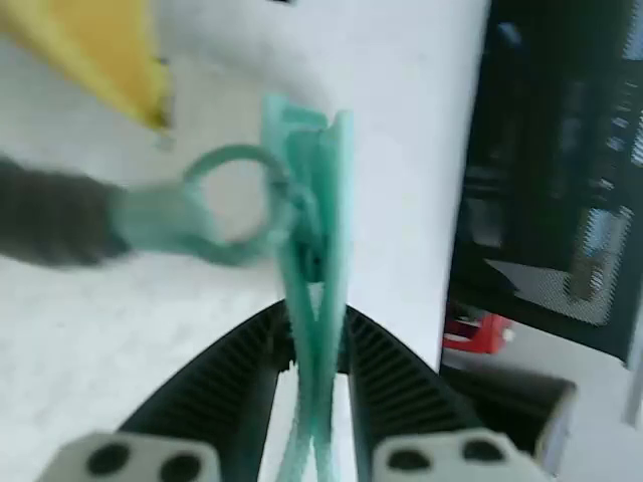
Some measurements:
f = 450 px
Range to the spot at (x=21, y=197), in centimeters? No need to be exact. 17 centimeters
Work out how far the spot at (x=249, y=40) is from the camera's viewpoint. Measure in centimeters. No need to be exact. 26 centimeters
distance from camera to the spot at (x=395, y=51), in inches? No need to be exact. 16 inches
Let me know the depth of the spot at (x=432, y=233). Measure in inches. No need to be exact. 22 inches
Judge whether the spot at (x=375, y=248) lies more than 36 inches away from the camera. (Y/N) N
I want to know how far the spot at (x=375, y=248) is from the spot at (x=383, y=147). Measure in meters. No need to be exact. 0.10 meters
